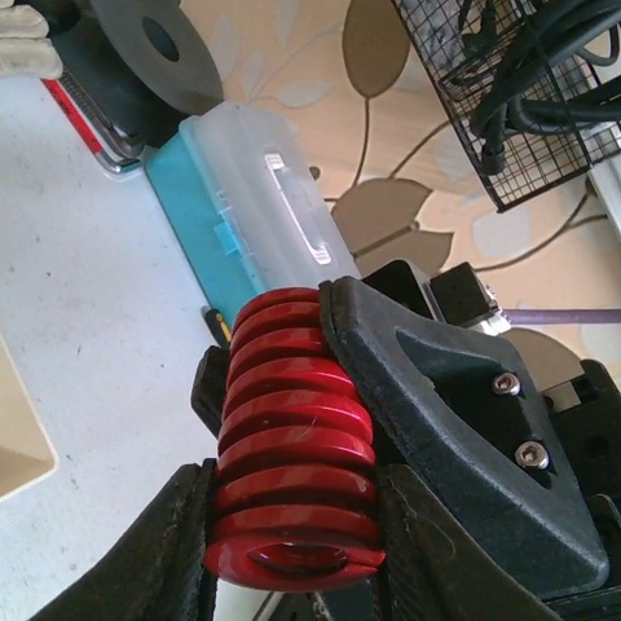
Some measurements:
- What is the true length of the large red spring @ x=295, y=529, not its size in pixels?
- It's 4.8 centimeters long.
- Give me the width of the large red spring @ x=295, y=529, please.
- It's about 2.7 centimeters across.
